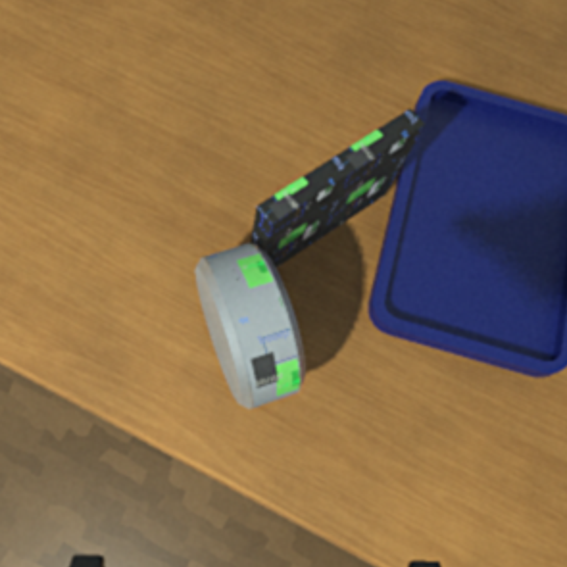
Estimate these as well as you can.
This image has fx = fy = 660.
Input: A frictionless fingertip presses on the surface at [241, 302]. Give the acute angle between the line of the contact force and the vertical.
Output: approximately 2°
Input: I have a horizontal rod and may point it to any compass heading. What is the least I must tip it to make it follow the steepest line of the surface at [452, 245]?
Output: approximately 0°
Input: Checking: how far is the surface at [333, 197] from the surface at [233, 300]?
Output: approximately 4 inches
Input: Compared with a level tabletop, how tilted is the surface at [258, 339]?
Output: approximately 24°
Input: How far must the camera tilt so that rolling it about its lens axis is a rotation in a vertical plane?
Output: approximately 69°
